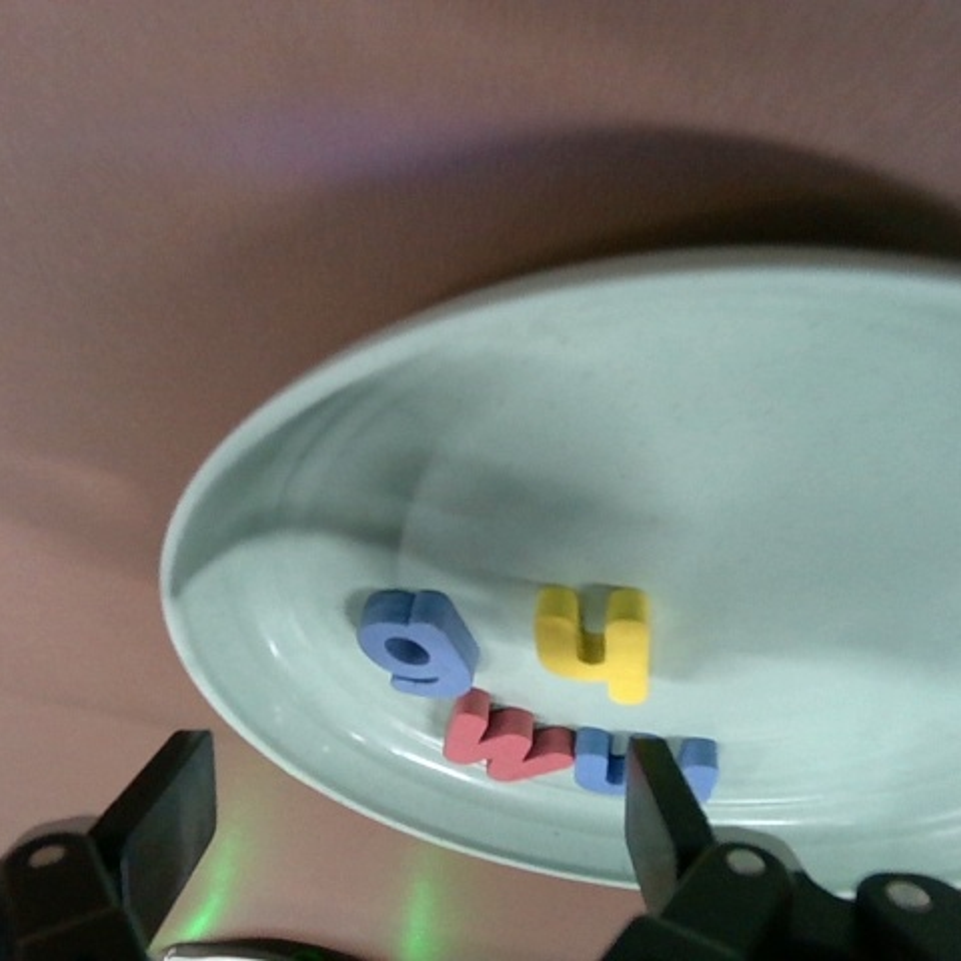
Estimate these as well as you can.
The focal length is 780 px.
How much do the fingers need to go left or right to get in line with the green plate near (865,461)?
Right by 2.9 inches.

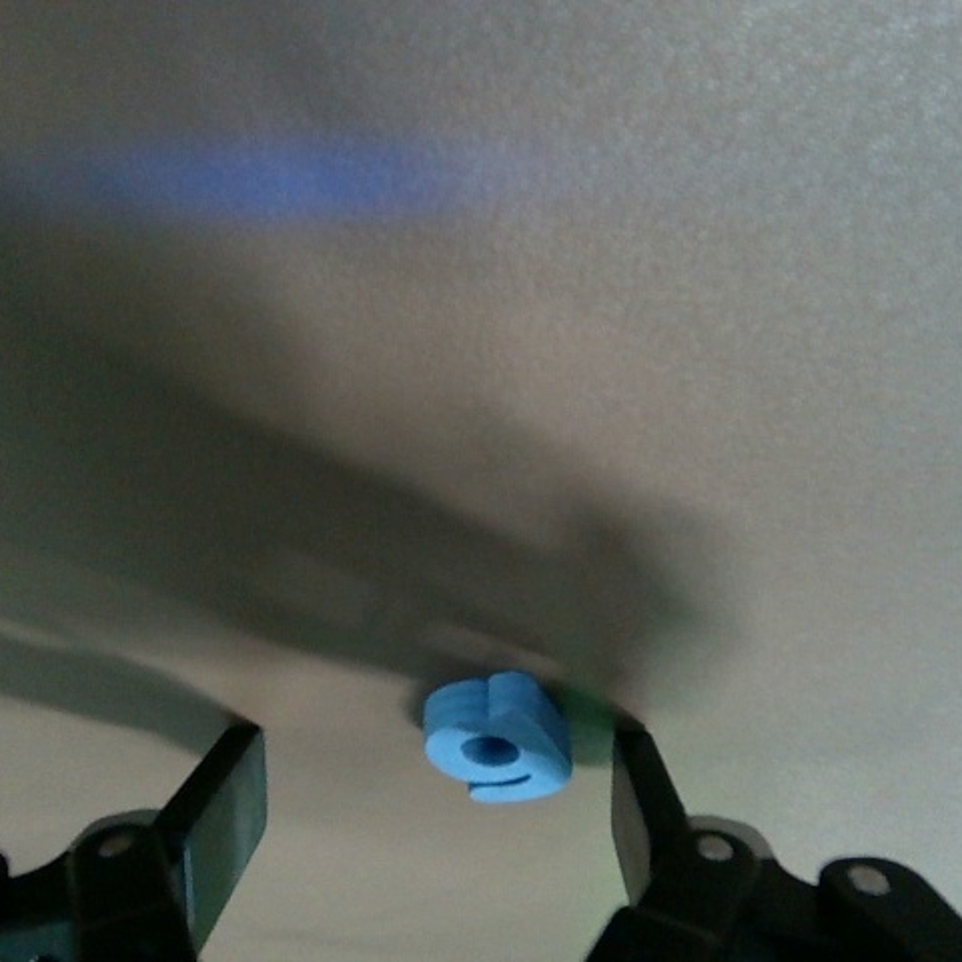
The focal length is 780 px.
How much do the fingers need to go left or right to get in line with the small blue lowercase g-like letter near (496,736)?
Right by 0.5 inches.

